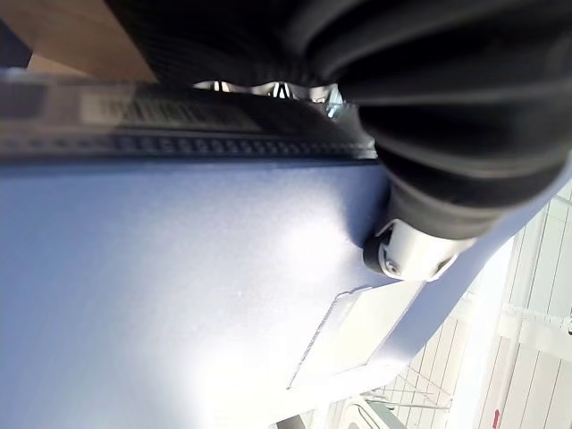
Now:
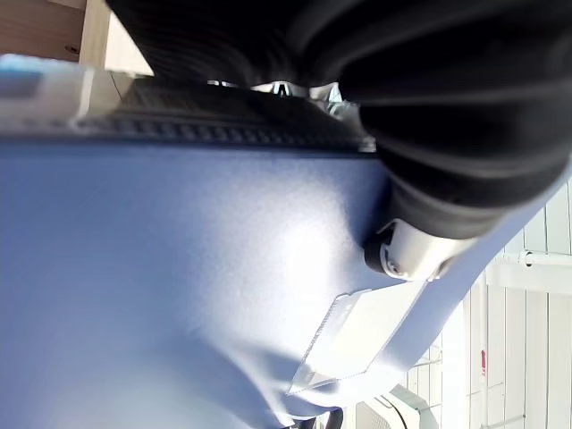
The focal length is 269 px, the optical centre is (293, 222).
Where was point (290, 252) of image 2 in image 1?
moved
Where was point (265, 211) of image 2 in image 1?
moved
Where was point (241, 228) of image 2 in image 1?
moved
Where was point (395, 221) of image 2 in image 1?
on the gripper
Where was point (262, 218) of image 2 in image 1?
moved
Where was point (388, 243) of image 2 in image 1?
on the gripper
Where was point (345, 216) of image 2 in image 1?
moved
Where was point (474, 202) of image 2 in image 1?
on the gripper
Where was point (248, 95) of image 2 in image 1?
on the gripper
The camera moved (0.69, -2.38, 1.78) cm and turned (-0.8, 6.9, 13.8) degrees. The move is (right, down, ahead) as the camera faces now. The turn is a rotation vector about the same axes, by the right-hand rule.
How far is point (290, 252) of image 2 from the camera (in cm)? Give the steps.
Match in image 1: it moved, so can't triangulate
Estimated depth ≈ 8.7 cm
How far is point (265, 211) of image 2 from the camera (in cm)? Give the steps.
Match in image 1: it moved, so can't triangulate
Estimated depth ≈ 7.3 cm
